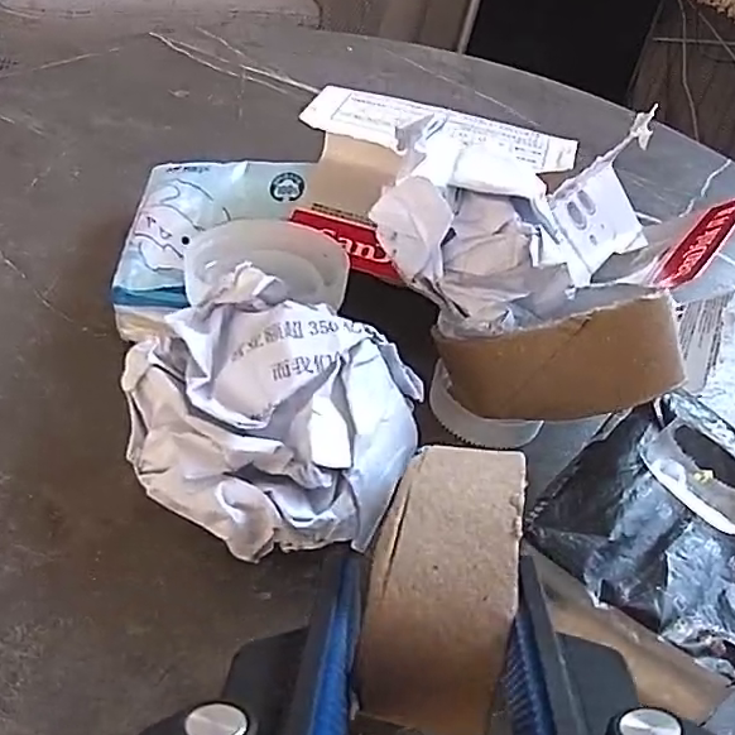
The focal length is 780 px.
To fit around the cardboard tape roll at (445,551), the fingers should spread 2.1 centimeters.
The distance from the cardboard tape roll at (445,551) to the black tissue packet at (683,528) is 6.7 centimeters.
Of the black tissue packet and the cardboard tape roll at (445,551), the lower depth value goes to the cardboard tape roll.
